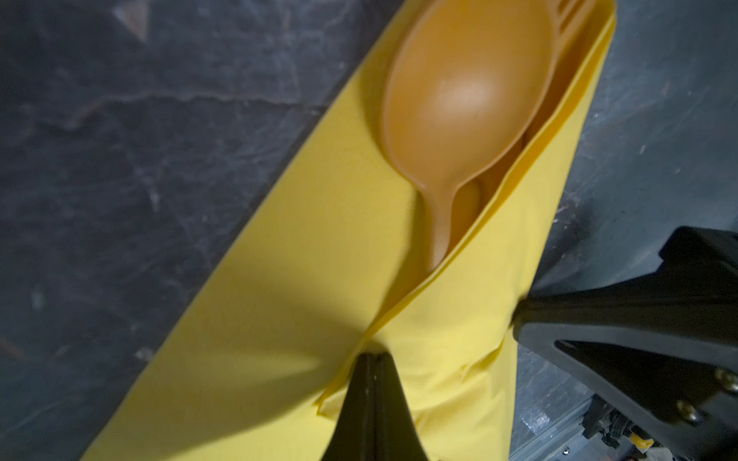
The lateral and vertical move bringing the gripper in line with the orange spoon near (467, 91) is 2.2cm right and 8.6cm up.
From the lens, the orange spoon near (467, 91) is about 5.8cm away.
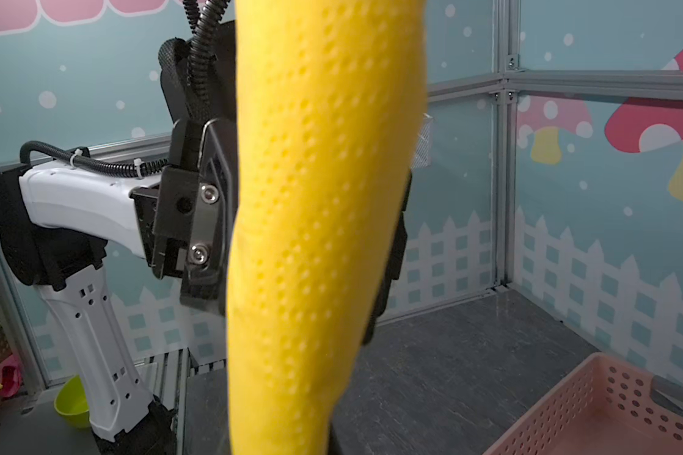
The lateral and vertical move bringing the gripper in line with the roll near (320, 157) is 0.6cm right and 6.7cm up.
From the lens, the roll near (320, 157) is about 5.2cm away.
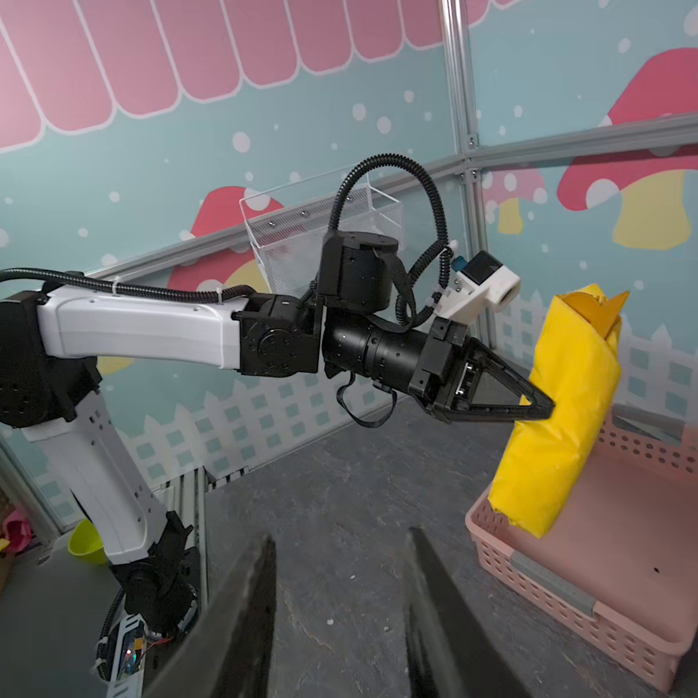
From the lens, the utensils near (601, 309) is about 32.3cm away.
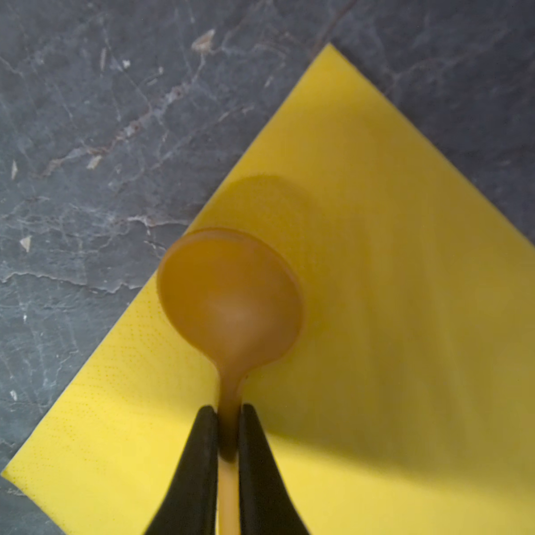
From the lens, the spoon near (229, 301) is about 8.5cm away.
